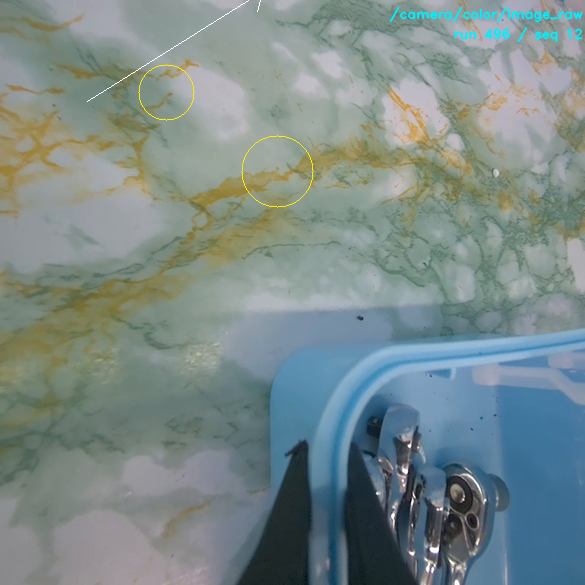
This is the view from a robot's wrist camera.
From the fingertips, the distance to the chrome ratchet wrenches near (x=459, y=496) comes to 9.8 centimetres.
